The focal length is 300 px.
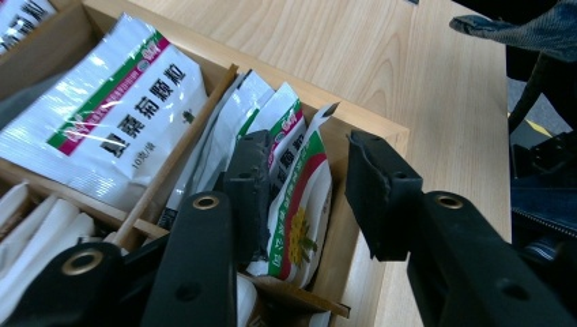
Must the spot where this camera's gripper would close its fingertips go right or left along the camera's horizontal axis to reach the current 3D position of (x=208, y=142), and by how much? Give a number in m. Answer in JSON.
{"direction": "left", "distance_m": 0.038}

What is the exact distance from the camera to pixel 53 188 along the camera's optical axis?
0.279 ft

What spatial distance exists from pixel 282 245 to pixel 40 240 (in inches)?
2.74

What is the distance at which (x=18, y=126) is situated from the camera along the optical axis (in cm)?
8.8

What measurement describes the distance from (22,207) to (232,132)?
69 millimetres

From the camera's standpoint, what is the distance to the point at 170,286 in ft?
0.161

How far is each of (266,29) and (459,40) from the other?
0.207 metres

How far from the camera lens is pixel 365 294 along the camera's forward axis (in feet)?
0.298

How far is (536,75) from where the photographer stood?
226mm

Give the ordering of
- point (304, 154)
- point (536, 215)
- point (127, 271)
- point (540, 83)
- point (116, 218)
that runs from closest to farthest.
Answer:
point (127, 271) → point (116, 218) → point (304, 154) → point (540, 83) → point (536, 215)

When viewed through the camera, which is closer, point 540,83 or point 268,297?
point 268,297

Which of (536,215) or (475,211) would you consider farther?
(536,215)

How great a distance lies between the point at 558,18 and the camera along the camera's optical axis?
13.4 cm

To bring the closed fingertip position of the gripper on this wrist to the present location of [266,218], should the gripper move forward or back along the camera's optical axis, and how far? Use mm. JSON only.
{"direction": "back", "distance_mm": 30}

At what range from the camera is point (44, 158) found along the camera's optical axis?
88 millimetres

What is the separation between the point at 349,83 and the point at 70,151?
0.653 ft

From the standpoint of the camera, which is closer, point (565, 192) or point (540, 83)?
point (540, 83)

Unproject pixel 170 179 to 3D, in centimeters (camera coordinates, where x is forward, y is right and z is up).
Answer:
(9.6, -3.8, -0.5)

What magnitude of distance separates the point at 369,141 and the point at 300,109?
0.117ft

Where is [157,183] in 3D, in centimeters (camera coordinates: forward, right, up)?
(9.3, -4.1, -0.6)

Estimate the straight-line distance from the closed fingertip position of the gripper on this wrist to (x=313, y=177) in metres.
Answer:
0.008

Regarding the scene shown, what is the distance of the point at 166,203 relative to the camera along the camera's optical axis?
0.093 meters

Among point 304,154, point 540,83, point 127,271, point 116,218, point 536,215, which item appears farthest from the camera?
point 536,215

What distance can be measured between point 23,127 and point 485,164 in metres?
0.278

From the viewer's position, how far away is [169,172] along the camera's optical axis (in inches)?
3.77

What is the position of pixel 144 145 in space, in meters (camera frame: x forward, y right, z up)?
(0.104, -0.051, 0.006)

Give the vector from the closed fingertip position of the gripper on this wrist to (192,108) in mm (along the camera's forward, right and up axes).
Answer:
(6, -49, 29)
